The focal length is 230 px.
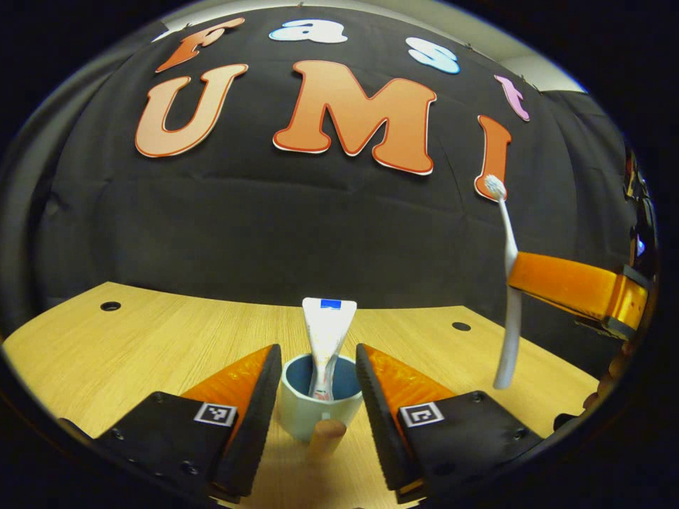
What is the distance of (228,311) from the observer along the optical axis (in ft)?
1.511

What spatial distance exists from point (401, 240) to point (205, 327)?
50.0 cm

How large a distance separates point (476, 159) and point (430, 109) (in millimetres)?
212

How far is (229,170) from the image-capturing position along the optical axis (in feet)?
1.361

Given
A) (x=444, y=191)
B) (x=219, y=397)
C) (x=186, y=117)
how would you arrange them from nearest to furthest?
(x=219, y=397) < (x=186, y=117) < (x=444, y=191)

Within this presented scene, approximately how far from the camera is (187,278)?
1.532 ft

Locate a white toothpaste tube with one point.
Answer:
(327, 338)

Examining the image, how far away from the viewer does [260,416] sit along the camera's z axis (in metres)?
0.073

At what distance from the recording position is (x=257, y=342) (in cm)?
36.8

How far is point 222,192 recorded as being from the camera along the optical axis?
1.402ft

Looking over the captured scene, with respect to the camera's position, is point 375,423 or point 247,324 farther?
point 247,324

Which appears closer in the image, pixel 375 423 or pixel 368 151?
pixel 375 423

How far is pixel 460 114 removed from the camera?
1.619ft

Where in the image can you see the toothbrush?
(513, 316)

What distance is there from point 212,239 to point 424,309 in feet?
2.045

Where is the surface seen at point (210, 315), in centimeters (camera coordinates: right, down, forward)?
(-28.0, 15.3, 42.0)

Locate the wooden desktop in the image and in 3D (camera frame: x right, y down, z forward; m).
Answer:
(149, 346), at (-0.317, 0.179, 0.250)

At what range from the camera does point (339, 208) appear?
0.491 meters

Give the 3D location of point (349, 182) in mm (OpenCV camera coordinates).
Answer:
(23, -180, 477)

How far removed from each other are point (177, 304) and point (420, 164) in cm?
70.7
